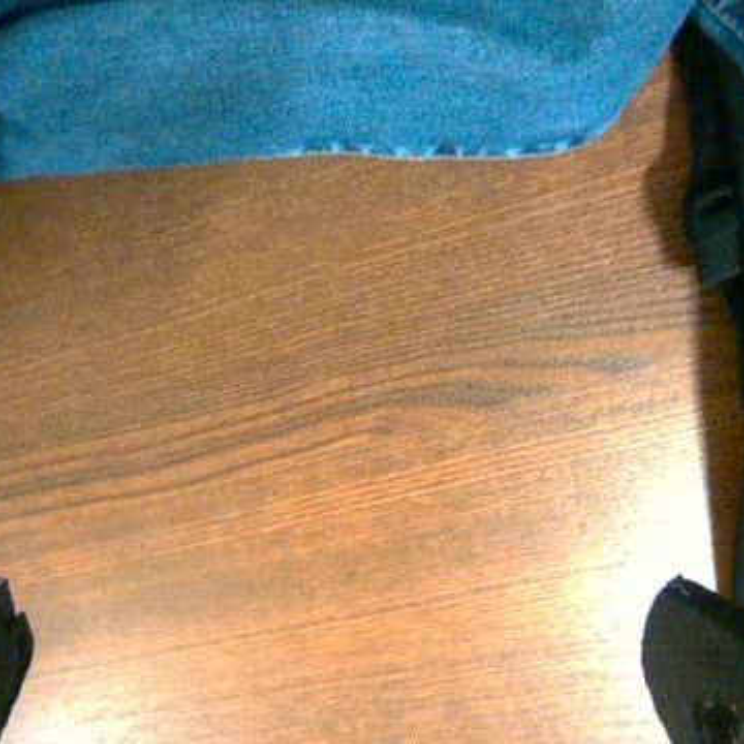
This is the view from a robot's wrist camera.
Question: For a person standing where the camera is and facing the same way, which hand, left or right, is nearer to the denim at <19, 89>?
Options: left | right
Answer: left

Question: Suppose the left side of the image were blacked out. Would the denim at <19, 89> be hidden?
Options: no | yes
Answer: yes

